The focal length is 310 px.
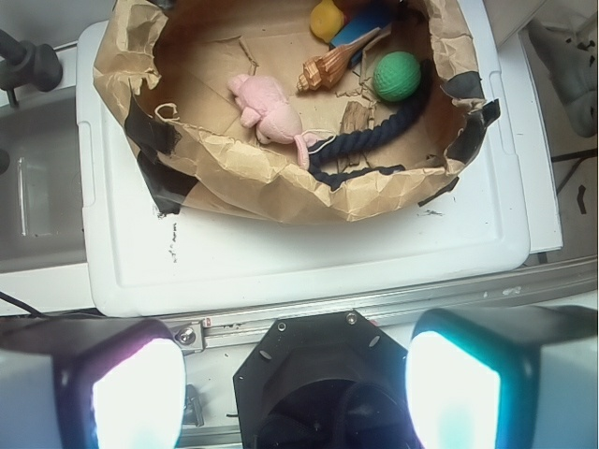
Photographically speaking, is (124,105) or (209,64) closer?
(124,105)

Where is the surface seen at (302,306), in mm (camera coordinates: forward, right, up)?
(278, 16, -69)

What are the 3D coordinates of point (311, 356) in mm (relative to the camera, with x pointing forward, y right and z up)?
(237, 21, -99)

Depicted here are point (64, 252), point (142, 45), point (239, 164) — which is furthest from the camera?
point (64, 252)

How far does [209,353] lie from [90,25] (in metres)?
0.361

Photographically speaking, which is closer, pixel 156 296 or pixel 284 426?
pixel 284 426

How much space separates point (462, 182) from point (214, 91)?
249 millimetres

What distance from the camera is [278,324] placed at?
0.897 feet

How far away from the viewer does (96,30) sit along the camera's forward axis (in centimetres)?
29.9

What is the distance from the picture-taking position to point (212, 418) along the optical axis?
302 mm

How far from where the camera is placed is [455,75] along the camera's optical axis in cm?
18.7

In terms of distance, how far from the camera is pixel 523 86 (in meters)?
0.287

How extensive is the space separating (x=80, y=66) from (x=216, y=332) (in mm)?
301

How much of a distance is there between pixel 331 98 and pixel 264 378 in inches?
10.33

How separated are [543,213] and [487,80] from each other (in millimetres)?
140

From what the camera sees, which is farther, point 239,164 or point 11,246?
point 11,246

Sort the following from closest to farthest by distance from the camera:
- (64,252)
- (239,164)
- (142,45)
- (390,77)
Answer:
(239,164)
(142,45)
(390,77)
(64,252)

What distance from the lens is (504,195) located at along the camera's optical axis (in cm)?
28.1

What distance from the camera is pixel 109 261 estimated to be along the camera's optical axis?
28.8 cm

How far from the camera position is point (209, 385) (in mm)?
301

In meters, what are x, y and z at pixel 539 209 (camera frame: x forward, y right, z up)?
(0.281, 0.247, 0.019)

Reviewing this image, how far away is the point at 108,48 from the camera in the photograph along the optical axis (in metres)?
0.197

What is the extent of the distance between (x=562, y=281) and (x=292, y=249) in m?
0.264
